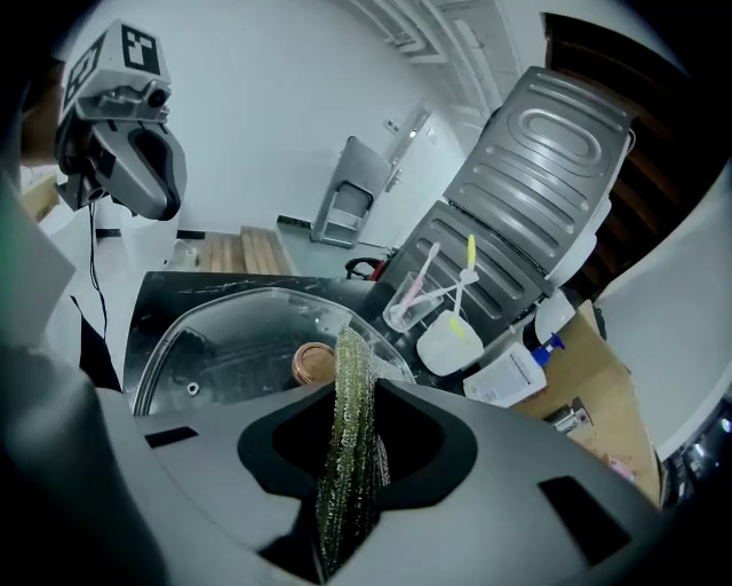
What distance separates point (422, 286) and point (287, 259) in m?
1.416

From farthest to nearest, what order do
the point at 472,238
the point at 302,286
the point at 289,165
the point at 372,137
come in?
the point at 372,137 > the point at 289,165 > the point at 472,238 > the point at 302,286

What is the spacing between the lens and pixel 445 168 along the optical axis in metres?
2.249

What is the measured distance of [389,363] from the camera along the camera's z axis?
24.6cm

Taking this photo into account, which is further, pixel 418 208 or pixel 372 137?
pixel 418 208

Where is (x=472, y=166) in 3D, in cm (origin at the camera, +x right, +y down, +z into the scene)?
(40.7, -47.3, 48.9)

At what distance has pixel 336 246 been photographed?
6.656 ft

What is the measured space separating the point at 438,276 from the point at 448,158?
9.052 ft

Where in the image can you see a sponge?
(347, 458)

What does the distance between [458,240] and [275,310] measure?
616 millimetres

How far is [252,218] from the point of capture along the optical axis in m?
1.501

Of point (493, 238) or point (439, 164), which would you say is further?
point (439, 164)

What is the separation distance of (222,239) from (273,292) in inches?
68.12

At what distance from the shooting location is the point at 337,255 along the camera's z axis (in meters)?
1.887

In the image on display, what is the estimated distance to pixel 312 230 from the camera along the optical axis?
174.9 centimetres

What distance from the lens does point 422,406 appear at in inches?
2.50

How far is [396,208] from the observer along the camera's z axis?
2.391 m

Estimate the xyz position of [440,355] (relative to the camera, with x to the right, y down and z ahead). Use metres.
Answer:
(0.133, 0.105, 0.271)
